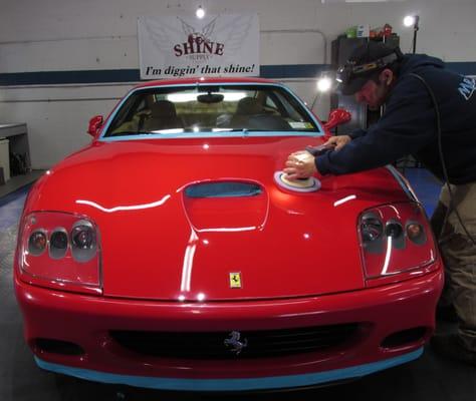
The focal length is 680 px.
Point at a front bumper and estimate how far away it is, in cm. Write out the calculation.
Location: (229, 317)
Opposite edges: (27, 341), (431, 329)
Span in the image = √((431 − 27)² + (341 − 329)²) = 404 px
Physical span ≈ 164.0 cm
Depth = focal length × physical span / span in the image = 680 × 164.0 / 404 = 276.0 cm
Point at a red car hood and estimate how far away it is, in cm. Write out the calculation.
Location: (215, 228)
Opposite edges: (28, 201), (402, 201)
Span in the image = 402 − 28 = 374 px
Physical span ≈ 164.1 cm
Depth = focal length × physical span / span in the image = 680 × 164.1 / 374 = 298.4 cm
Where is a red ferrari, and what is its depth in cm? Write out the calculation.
Location: (219, 250)
Opposite edges: (20, 229), (442, 274)
Span in the image = √((442 − 20)² + (274 − 229)²) = 424 px
Physical span ≈ 179.4 cm
Depth = focal length × physical span / span in the image = 680 × 179.4 / 424 = 287.7 cm
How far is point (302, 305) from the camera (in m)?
2.66
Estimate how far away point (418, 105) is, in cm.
306.3
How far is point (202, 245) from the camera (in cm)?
285.0
